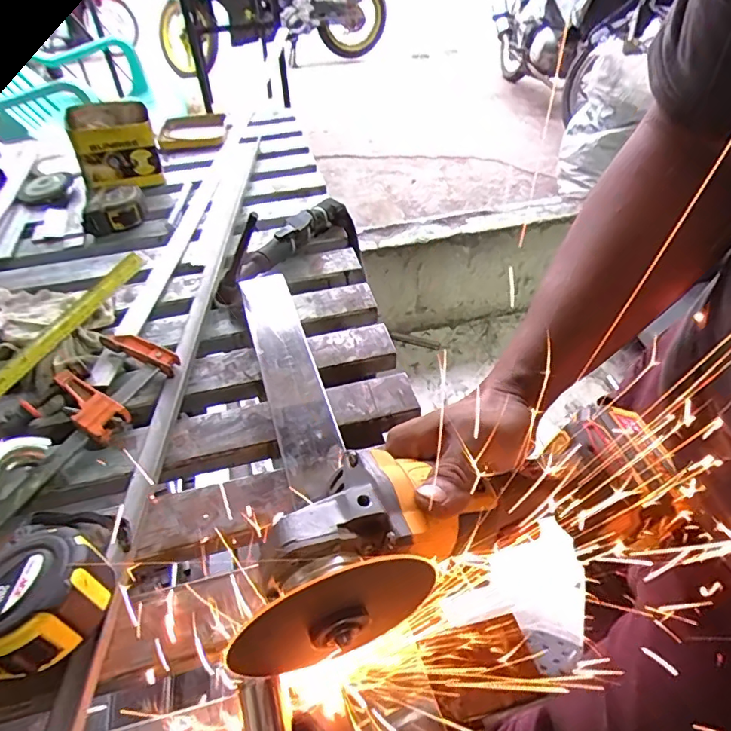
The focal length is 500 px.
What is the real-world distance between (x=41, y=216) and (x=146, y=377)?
0.40 meters

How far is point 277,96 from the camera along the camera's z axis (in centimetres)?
237.3

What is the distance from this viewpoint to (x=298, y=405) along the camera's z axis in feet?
1.39

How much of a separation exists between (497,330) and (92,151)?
1.38 meters

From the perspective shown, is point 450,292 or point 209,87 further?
point 209,87

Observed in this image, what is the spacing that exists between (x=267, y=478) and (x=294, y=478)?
41mm

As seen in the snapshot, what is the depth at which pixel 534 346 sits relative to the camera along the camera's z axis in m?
0.35

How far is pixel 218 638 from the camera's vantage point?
0.32 m

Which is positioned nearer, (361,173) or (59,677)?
(59,677)

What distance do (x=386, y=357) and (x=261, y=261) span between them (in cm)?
21.2

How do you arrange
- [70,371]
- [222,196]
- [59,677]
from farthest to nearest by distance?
[222,196], [70,371], [59,677]

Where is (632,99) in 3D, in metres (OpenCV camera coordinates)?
(0.825, -0.823, 1.534)

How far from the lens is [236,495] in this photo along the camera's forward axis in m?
0.40

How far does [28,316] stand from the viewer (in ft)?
1.77

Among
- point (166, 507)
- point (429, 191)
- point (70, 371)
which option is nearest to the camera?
point (166, 507)

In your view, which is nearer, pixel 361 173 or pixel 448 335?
pixel 448 335

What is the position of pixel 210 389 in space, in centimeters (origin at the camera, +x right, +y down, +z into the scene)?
(-14.9, 2.4, 47.8)

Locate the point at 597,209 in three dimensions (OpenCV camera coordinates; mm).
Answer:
(168, -113, 360)

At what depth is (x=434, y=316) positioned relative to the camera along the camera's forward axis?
1.77 meters

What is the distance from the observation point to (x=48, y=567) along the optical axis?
12.15 inches

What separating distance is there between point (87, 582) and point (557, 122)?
248.2 centimetres

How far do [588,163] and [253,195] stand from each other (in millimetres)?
1365

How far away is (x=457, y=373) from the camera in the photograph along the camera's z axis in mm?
1654
